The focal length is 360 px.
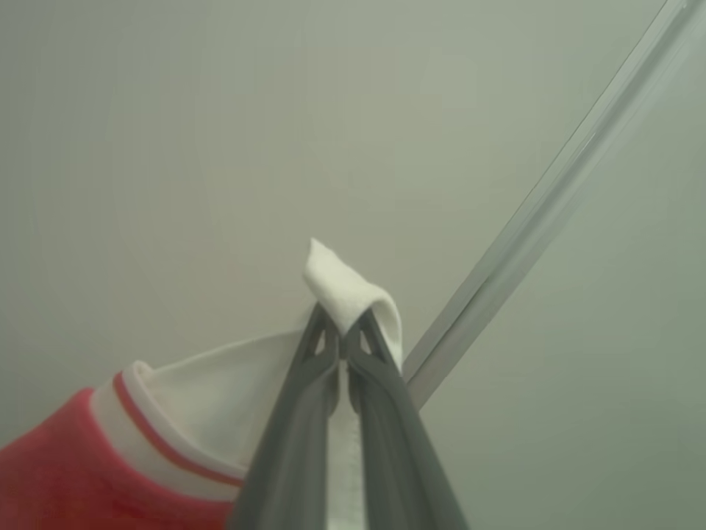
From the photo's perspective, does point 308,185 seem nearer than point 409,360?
Yes

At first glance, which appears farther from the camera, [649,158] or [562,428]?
[562,428]

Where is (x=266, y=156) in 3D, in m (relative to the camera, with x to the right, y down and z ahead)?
(-0.084, -0.105, 0.348)

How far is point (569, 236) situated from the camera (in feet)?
1.590

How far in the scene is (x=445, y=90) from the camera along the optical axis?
0.379 meters

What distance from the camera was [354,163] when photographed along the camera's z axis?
1.232ft

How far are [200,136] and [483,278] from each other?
365 mm

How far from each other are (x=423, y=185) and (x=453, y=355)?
0.233 meters

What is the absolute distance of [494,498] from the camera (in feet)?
1.936

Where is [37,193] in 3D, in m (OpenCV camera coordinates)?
(-0.274, -0.062, 0.300)

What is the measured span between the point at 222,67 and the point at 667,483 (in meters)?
1.039

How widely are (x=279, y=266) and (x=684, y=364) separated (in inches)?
28.14

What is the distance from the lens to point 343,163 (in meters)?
0.371

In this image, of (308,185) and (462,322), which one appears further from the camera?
(462,322)

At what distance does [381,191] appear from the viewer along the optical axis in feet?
1.287

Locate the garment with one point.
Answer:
[186, 413]

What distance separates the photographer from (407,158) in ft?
1.279

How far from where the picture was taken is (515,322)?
506mm
